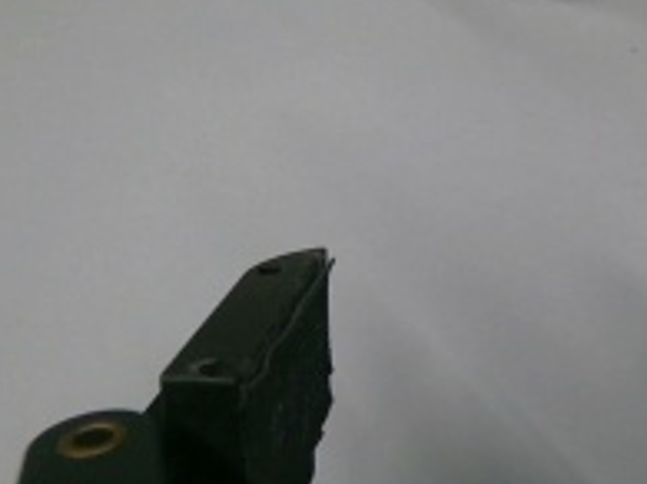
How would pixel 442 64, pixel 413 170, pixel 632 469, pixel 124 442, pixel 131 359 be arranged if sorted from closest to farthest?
pixel 124 442 → pixel 632 469 → pixel 131 359 → pixel 413 170 → pixel 442 64

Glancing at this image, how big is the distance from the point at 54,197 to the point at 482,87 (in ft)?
0.354

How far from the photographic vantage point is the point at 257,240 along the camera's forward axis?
0.165 metres

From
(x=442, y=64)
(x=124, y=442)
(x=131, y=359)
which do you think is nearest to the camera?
(x=124, y=442)

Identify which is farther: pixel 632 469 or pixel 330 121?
pixel 330 121

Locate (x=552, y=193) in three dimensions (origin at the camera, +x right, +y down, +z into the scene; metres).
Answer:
(0.054, -0.012, 0.165)

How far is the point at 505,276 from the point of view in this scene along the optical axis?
6.00 inches

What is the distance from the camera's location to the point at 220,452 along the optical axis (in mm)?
71

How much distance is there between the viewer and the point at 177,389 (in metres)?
0.071

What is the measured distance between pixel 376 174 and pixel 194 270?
0.047 meters

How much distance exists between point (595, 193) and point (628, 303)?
31 mm

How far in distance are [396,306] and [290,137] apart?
5.6 centimetres

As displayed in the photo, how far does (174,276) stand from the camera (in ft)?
0.528

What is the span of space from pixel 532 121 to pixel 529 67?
0.069ft

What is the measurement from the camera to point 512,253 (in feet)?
0.511

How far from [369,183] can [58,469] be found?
0.374 feet

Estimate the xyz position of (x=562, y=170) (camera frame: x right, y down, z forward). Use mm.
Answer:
(58, -18, 169)

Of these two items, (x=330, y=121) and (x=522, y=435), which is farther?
(x=330, y=121)

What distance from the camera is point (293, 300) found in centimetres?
8.5

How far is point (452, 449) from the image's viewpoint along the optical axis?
132mm

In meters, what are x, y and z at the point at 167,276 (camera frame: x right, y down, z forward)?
(-0.032, 0.007, 0.161)

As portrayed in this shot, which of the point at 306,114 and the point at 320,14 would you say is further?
the point at 320,14

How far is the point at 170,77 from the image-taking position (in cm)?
19.9
